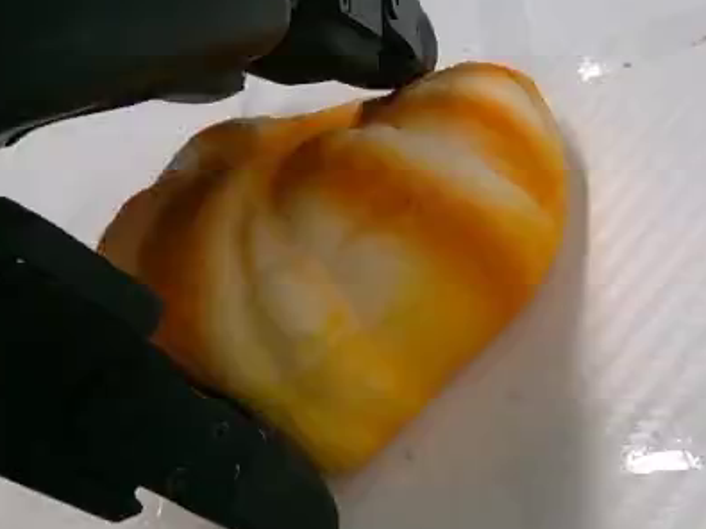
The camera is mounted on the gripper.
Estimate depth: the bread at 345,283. about 4.8 inches
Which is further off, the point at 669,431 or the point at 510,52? the point at 510,52
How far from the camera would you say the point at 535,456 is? about 4.9 inches
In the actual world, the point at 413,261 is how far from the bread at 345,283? about 0.5 inches
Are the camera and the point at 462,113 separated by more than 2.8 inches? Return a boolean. true
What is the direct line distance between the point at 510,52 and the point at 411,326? about 3.9 inches
